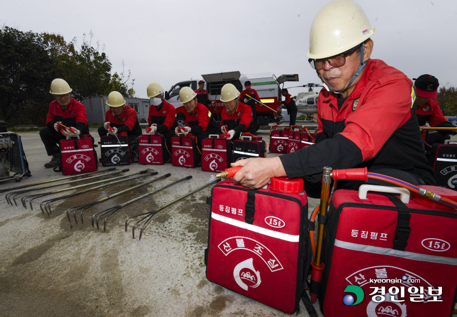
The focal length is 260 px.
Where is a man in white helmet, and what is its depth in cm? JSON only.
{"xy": [64, 117], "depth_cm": 276.2}
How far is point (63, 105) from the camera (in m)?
2.740
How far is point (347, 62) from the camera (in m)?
1.059
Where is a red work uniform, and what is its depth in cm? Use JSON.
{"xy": [365, 130], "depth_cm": 91.1}
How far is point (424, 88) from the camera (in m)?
2.140
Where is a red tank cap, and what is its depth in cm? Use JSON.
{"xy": [287, 185], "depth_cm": 92.0}
